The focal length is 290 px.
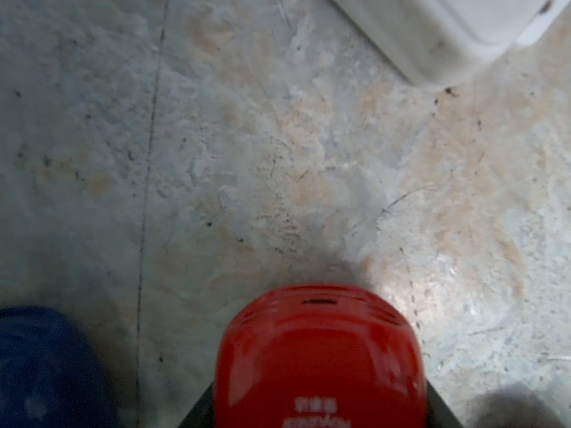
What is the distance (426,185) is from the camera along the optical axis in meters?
0.086

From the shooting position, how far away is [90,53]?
86mm

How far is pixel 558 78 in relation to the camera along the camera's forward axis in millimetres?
81

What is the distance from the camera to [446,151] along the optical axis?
8.5 cm

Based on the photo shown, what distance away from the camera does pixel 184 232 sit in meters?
0.091

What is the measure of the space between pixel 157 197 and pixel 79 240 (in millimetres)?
26

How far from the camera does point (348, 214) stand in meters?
0.088

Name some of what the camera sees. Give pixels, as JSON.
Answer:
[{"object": "red shaver", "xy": [319, 354]}]

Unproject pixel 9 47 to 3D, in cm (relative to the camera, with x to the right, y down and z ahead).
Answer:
(-7.2, -4.1, 8.7)

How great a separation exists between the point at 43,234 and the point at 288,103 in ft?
0.262

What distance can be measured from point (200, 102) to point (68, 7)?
3.9 cm

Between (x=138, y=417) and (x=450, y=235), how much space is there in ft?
0.382

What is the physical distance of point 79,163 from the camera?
0.090m

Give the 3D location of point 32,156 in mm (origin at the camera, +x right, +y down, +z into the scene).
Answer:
(-70, -15, 90)

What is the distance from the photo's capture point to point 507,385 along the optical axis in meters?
0.093
